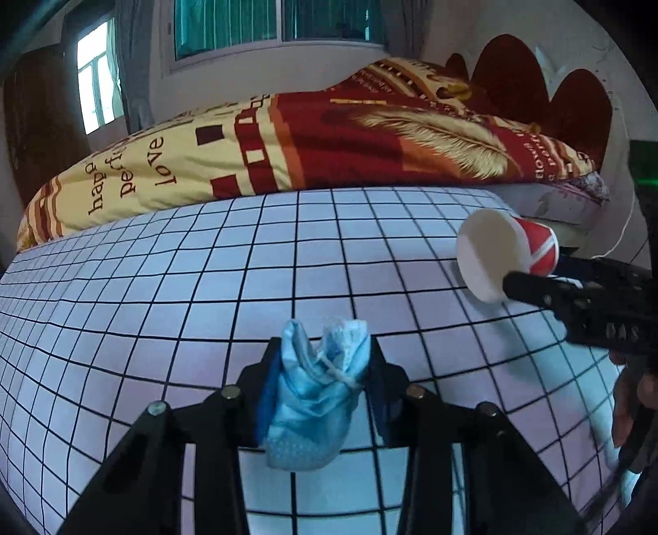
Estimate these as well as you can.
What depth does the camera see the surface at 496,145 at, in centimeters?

It's about 35.4 cm away.

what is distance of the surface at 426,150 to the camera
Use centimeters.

It's about 33.6 cm away.

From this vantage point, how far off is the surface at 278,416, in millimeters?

Depth: 82 mm.

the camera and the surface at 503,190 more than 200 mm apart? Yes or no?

yes

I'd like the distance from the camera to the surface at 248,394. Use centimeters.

Depth: 7.3 cm.

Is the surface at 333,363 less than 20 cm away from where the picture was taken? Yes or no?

yes

